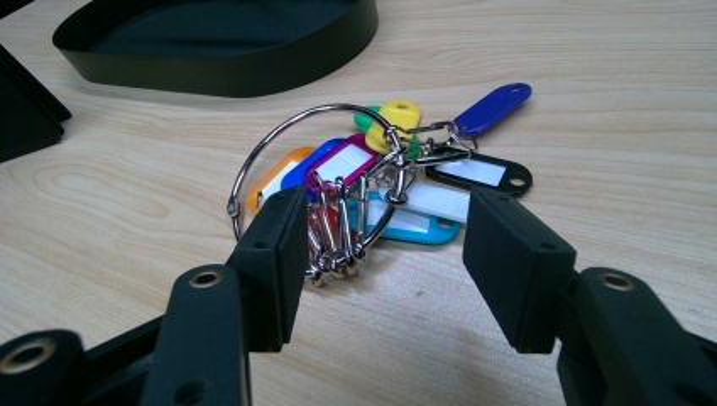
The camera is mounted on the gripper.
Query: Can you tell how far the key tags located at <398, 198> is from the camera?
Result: From the lens, the key tags located at <398, 198> is about 142 mm away.
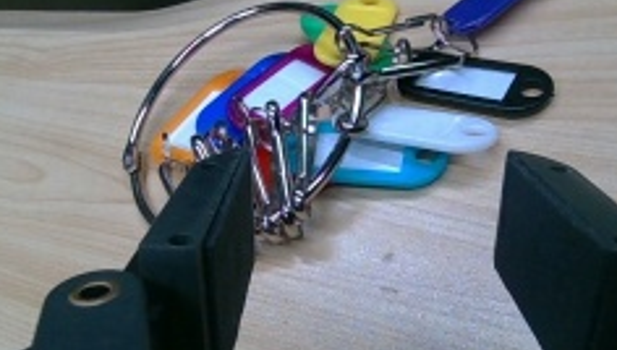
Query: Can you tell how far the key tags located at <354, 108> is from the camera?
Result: From the lens, the key tags located at <354, 108> is about 155 mm away.
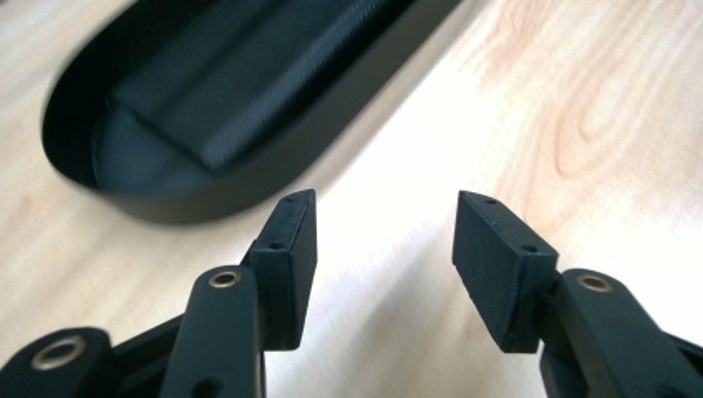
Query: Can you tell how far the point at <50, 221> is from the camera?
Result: From the lens, the point at <50, 221> is about 183 mm away.
